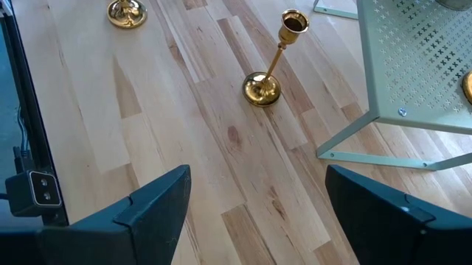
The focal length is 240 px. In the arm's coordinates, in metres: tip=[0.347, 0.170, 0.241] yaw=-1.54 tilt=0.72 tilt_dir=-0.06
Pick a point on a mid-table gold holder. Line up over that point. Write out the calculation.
Mid-table gold holder: pixel (265, 82)
Going straight down, the gripper lands at: (233, 206)
Gap right in the picture ~ 0.049 m
Gap up in the picture ~ 0.196 m
Picture right, in the arm's axes = (cos(yaw), sin(yaw)) = (cos(-1.54), sin(-1.54)) = (0.031, -1.000)
Picture up, in the arm's axes = (-sin(yaw), cos(yaw)) = (1.000, 0.031)
Move = gap right * picture right + gap up * picture up = 0.049 * (0.031, -1.000) + 0.196 * (1.000, 0.031) = (0.198, -0.043) m
Target = tip + move = (0.347, 0.170) + (0.198, -0.043) = (0.545, 0.127) m
Length of the move = sqrt(0.198**2 + (-0.043)**2) = 0.203 m
Lined up to begin with (within 0.02 m)? 0.203 >= 0.02, so no
